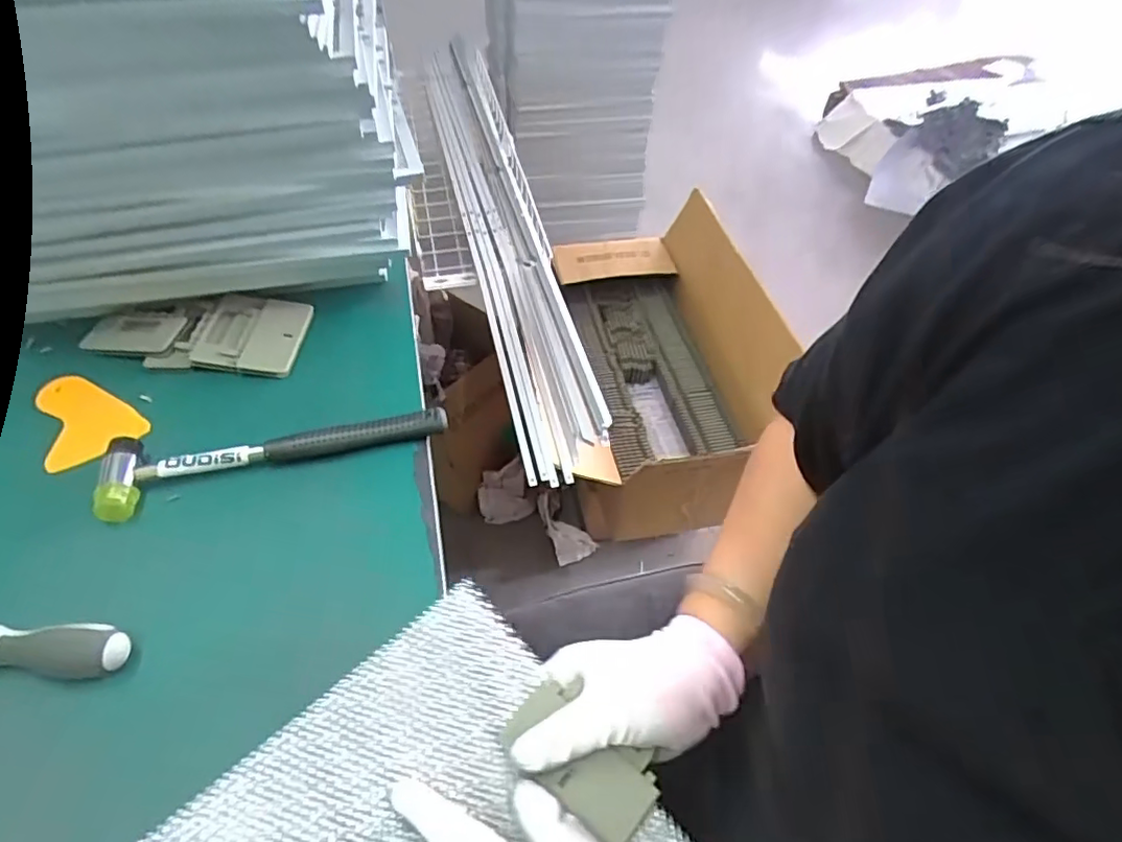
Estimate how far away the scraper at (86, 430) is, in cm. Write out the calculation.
Opposite edges: (34, 398), (151, 428)
Physical size ~ 9.6 cm
Size in the image = sqrt((151 - 34)**2 + (428 - 398)**2) = 121 px
Focal length ~ 620 px
Distance = focal length * physical size / size in the image = 620 * 9.6 / 121 = 49.2 cm
